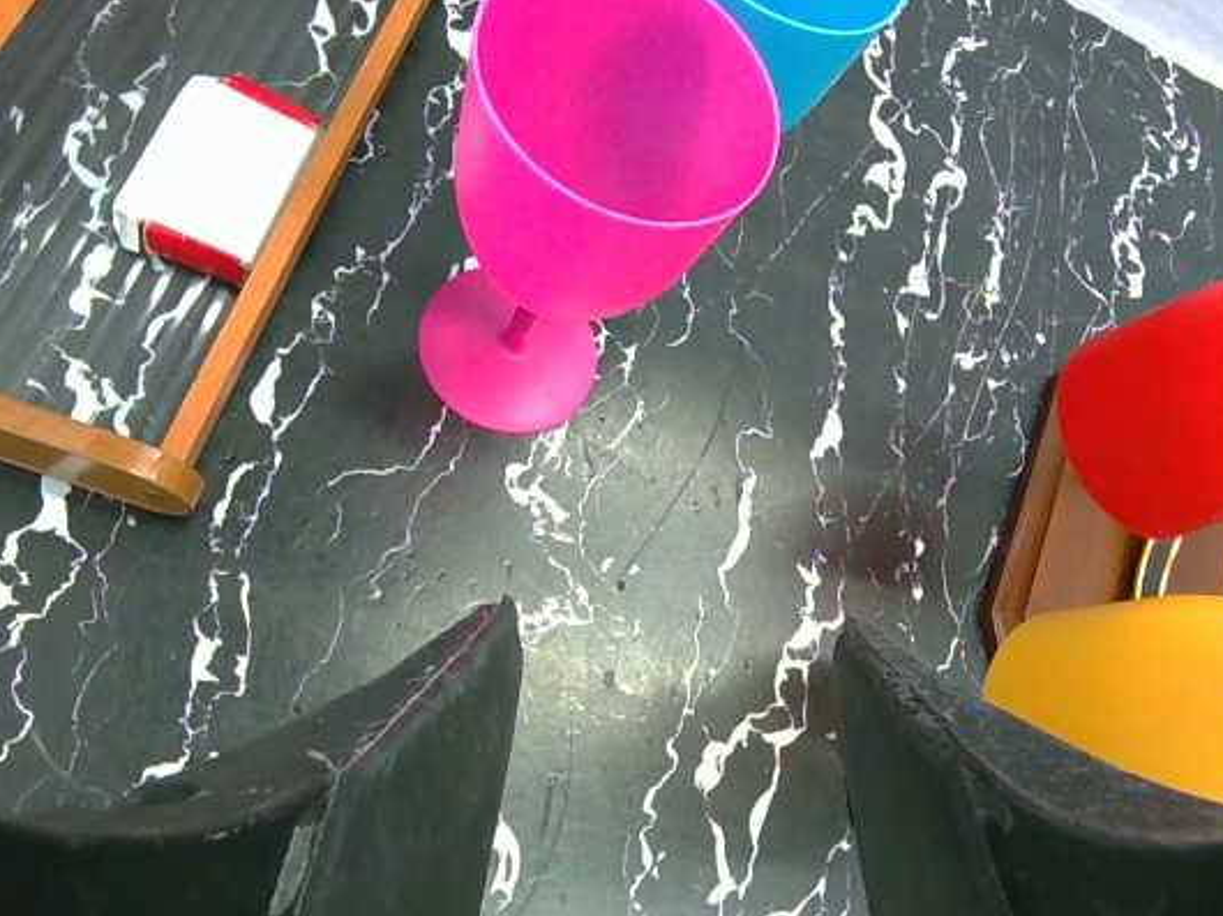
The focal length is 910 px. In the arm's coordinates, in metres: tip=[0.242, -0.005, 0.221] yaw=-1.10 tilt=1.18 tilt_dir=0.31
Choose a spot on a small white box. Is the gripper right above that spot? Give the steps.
Small white box: at (204, 194)
Spot straight below the gripper: (464, 712)
Offset right in the image ≈ -0.112 m
Offset up in the image ≈ 0.179 m
Image right, in the arm's axes = (cos(yaw), sin(yaw)) = (cos(-1.10), sin(-1.10)) = (0.454, -0.891)
Image up, in the arm's axes = (-sin(yaw), cos(yaw)) = (0.891, 0.454)
Move = offset right × image right + offset up × image up = -0.112 × (0.454, -0.891) + 0.179 × (0.891, 0.454) = (0.109, 0.181) m
New position = tip + move = (0.242, -0.005) + (0.109, 0.181) = (0.351, 0.176) m
Distance to move = √(0.109² + 0.181²) = 0.211 m
Lined up (within 0.02 m)? 0.211 ≥ 0.02, so no
